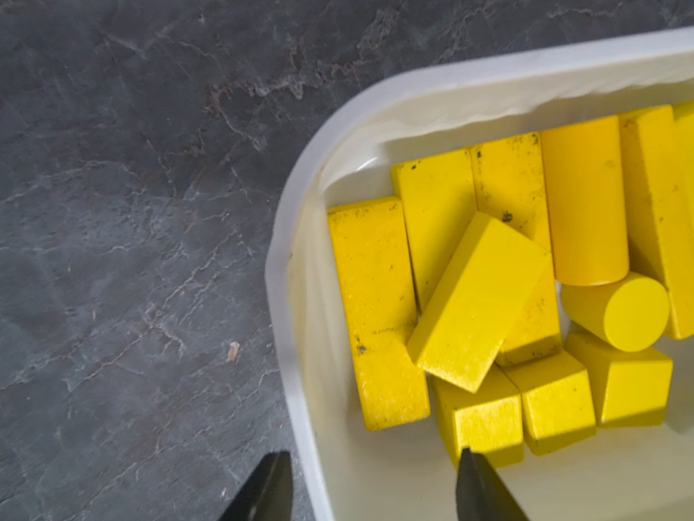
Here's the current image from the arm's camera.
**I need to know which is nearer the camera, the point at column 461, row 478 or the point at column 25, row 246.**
point at column 461, row 478

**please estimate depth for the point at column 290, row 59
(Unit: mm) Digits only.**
157

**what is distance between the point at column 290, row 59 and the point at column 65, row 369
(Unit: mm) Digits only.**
151

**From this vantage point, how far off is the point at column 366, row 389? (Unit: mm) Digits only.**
168

